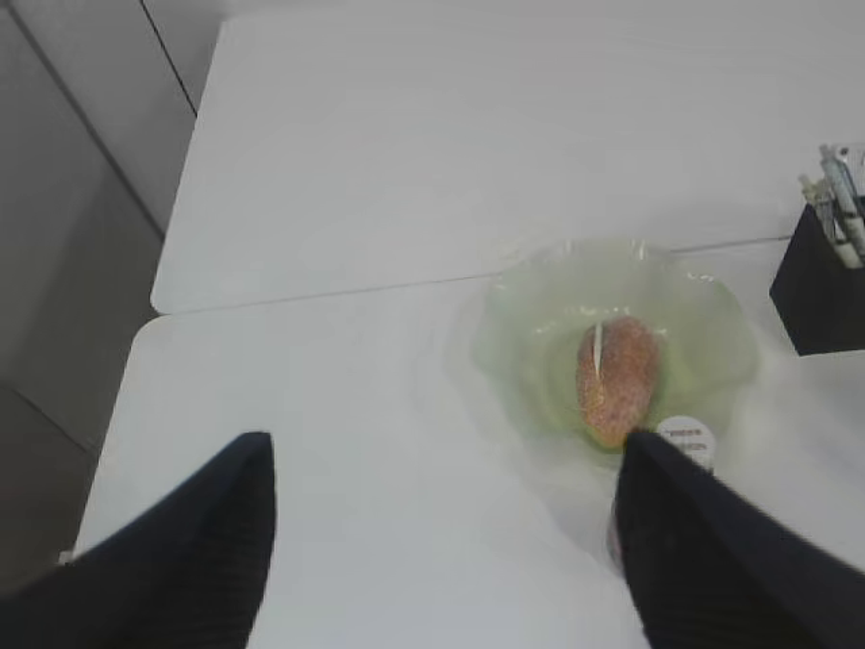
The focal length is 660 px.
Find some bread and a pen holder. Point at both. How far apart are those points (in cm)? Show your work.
Bread: pixel (616, 381), depth ≈ 50.0 cm
Pen holder: pixel (818, 296), depth ≈ 52.3 cm
Difference across the image ≈ 17.5 cm
Depth difference = 52.3 - 50.0 = 2.3 cm
Straight-line distance = sqrt(difference across the image^2 + depth difference^2) = sqrt(17.5^2 + 2.3^2) = 17.7 cm
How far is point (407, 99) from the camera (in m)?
0.872
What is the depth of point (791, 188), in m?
0.684
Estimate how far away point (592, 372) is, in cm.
51.0
